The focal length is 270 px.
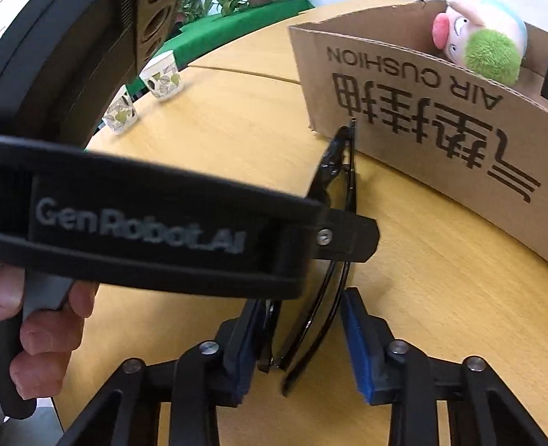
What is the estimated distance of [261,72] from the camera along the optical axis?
37.0cm

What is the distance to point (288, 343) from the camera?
0.137 m

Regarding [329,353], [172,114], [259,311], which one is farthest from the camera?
[172,114]

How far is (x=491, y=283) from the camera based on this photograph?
0.110m

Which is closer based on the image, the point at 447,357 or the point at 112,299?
the point at 447,357

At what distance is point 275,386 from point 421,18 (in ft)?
1.218

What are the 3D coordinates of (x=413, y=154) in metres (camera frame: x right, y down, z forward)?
(0.089, -0.045, 0.153)

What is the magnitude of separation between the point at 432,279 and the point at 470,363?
0.072 m

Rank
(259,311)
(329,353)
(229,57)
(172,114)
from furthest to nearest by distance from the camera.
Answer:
(229,57) → (172,114) → (329,353) → (259,311)

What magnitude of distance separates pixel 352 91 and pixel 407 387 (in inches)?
6.50

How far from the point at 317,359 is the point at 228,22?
128.9cm

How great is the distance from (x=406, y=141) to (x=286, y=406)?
0.556ft

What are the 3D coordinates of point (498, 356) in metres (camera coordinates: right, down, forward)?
(0.111, 0.068, 0.088)

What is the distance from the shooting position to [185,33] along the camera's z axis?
1137 mm

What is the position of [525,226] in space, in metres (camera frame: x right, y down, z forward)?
(0.143, 0.001, 0.105)

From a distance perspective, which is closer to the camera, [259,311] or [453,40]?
[259,311]

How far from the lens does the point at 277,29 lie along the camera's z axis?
554mm

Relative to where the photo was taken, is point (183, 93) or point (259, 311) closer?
point (259, 311)

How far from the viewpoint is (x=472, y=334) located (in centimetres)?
10.1

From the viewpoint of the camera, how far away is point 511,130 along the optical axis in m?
0.084

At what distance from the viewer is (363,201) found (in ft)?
0.566

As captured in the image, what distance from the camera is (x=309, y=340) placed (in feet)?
0.439

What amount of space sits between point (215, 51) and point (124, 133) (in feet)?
1.054
